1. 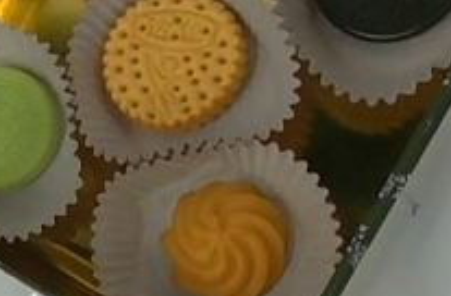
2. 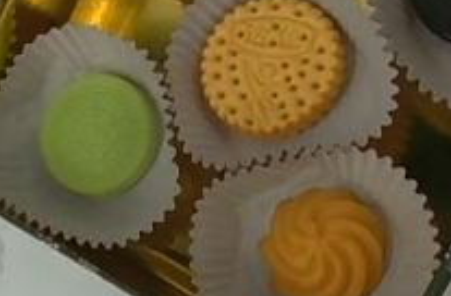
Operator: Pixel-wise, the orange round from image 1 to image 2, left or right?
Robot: right
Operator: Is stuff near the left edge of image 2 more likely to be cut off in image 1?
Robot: yes
